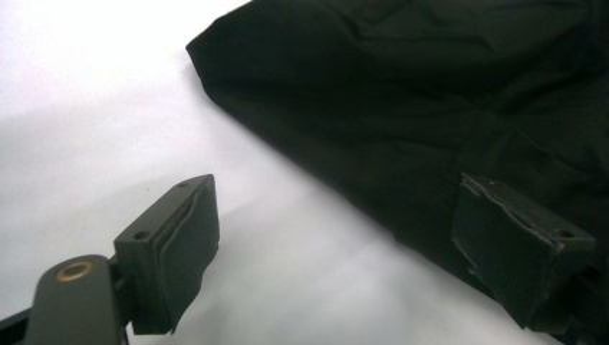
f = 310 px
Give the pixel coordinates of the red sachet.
No red sachet in view
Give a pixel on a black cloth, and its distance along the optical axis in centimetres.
(433, 94), 16.0 centimeters
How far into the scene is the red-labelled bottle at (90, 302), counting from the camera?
Red-labelled bottle not found
